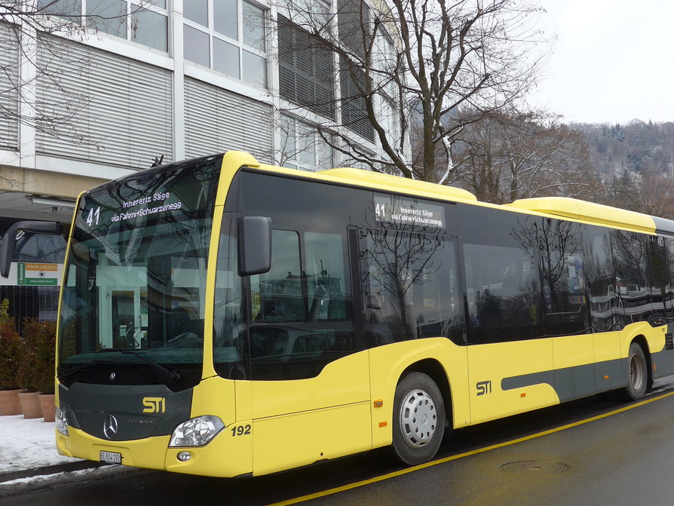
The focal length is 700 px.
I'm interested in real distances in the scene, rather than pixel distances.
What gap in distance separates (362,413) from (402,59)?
1244 cm

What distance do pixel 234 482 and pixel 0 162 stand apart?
30.9 ft

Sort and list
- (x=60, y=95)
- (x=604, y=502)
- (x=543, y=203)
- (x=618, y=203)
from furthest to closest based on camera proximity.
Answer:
(x=618, y=203) → (x=60, y=95) → (x=543, y=203) → (x=604, y=502)

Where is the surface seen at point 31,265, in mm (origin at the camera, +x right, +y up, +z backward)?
(-6921, -267, -16017)

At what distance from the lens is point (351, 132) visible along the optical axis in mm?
25130

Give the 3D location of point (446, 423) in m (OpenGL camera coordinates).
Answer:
(1.22, -1.89, -7.76)

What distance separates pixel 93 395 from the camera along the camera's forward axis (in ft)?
20.0

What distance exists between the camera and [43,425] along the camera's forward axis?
33.5 feet

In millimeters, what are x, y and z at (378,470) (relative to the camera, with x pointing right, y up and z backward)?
(427, -2211, -7141)

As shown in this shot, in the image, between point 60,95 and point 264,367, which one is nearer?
point 264,367

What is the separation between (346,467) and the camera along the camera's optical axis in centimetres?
752

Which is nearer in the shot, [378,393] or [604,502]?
[604,502]

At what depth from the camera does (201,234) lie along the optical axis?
5.66m

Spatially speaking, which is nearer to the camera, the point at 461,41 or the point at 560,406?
the point at 560,406

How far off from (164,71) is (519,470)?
13.3 metres

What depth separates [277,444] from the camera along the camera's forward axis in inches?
225

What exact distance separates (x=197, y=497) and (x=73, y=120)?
1024 centimetres

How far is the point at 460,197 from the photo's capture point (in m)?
8.48

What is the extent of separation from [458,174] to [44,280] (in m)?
12.6

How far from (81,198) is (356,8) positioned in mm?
17163

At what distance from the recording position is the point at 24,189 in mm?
14070

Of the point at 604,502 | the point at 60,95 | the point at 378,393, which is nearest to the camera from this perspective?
the point at 604,502

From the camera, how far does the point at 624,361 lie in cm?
1092
